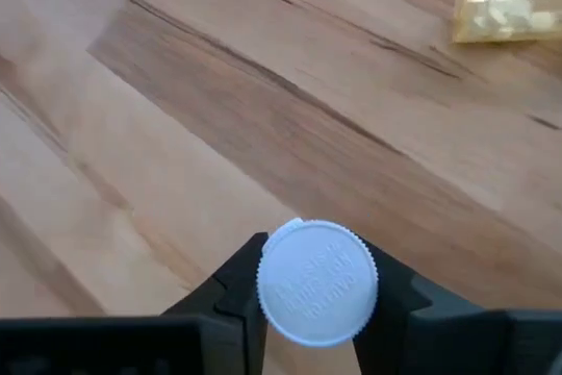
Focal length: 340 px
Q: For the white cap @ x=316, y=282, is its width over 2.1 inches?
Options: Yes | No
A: No
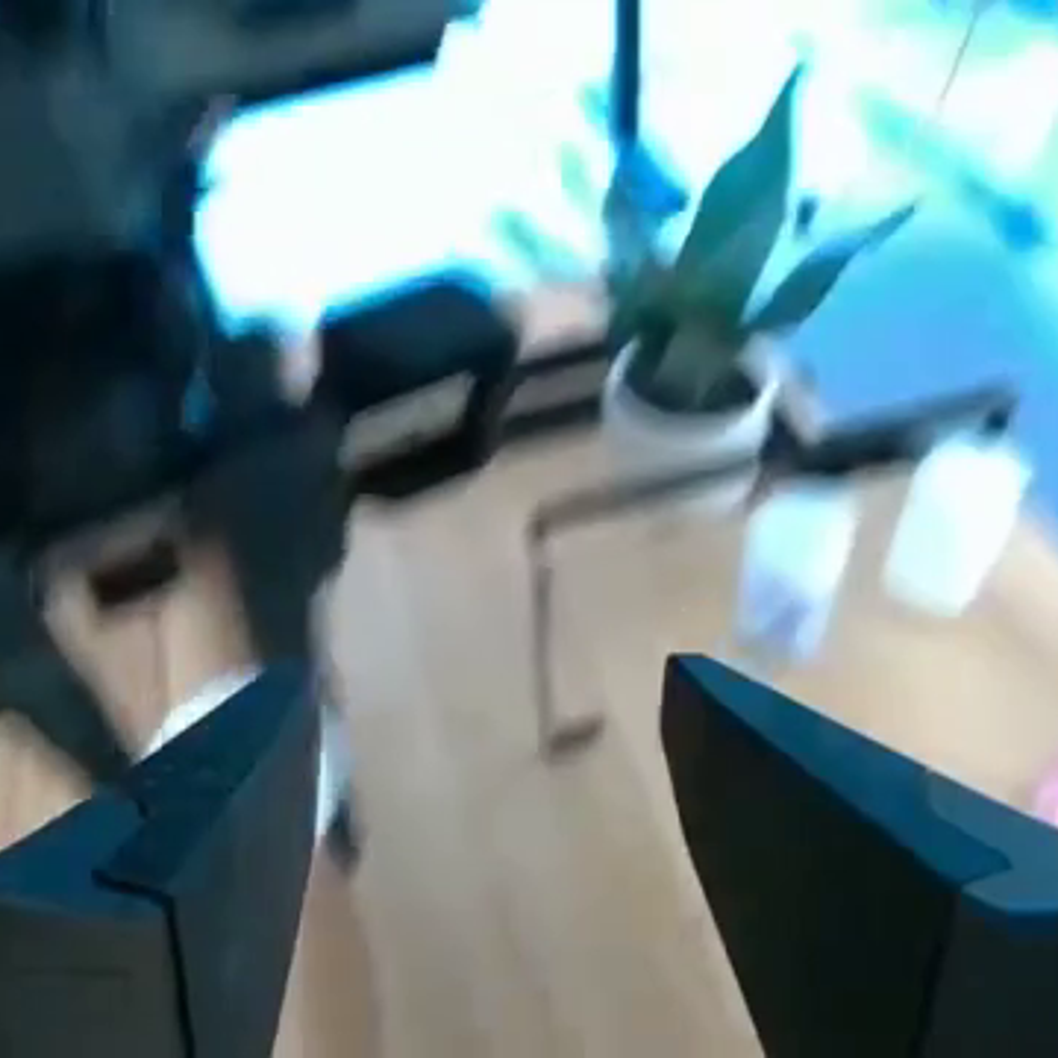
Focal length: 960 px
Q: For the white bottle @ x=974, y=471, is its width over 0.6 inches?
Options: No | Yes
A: Yes
